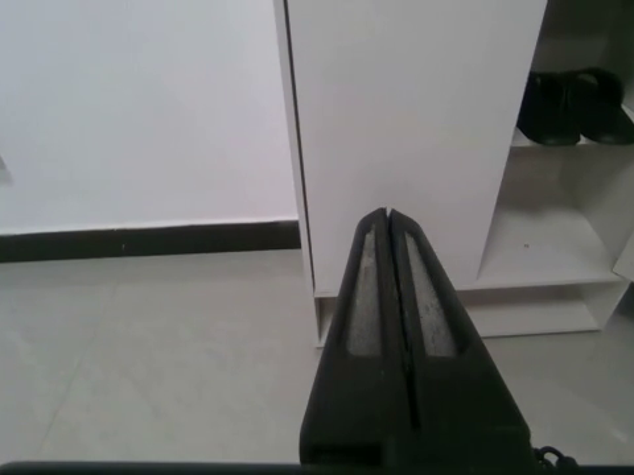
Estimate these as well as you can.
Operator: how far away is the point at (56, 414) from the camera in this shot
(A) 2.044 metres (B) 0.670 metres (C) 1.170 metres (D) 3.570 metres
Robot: B
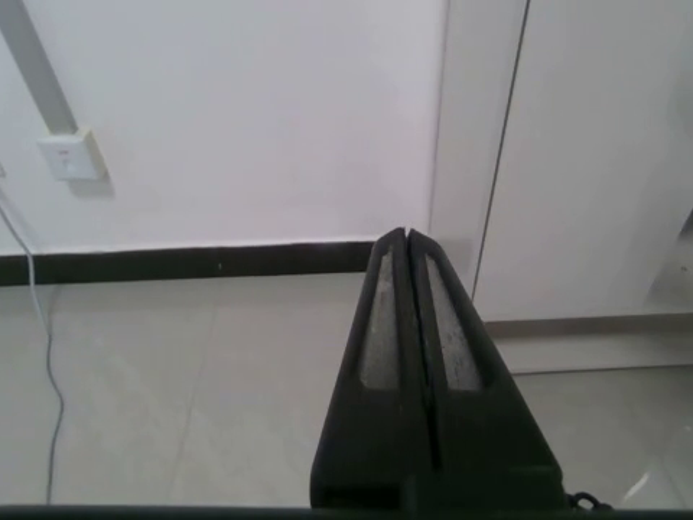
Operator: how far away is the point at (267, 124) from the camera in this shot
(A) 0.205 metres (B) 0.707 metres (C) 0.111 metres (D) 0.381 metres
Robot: B
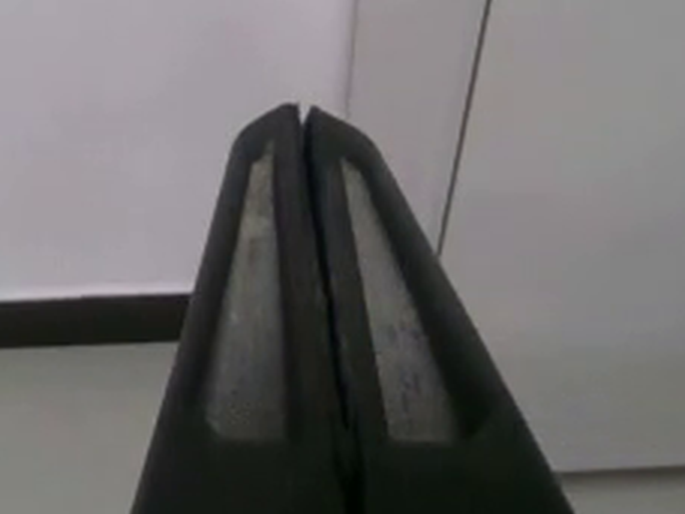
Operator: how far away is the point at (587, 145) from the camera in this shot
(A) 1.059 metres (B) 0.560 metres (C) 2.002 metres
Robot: B
